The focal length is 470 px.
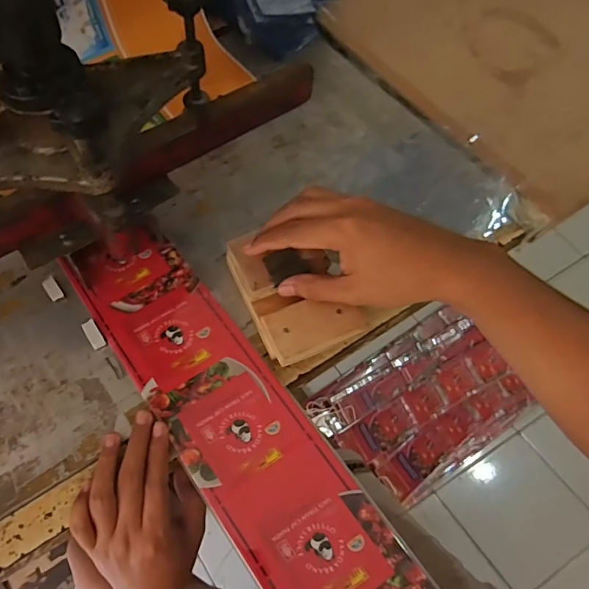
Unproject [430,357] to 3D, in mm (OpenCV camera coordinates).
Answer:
(363, 189, 1365)

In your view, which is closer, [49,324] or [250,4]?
[49,324]

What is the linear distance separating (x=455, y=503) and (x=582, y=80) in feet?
3.265

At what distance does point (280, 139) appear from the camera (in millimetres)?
569

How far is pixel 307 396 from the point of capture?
52.61 inches

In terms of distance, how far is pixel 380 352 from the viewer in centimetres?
148.0

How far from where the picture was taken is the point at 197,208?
50.5 cm

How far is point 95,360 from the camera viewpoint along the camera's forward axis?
0.399 m

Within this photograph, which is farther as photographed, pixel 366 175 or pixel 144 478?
pixel 366 175

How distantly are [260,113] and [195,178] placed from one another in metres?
0.092

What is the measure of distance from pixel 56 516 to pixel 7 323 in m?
0.189

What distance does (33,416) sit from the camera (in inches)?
14.38

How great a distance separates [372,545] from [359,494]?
0.124ft

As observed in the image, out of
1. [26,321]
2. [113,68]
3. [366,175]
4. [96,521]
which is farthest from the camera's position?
[366,175]

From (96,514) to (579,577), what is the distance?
125.8cm

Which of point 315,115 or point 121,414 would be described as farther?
point 315,115

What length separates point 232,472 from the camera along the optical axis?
359 millimetres

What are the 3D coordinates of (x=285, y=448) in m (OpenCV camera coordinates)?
(-0.009, 0.128, 0.375)

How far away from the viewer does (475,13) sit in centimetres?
70.1

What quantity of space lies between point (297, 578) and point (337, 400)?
0.934 m

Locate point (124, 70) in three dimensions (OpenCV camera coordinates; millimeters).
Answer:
(-131, -165, 368)

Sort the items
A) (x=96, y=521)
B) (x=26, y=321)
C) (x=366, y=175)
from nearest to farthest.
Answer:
(x=96, y=521), (x=26, y=321), (x=366, y=175)

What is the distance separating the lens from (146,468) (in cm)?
34.7
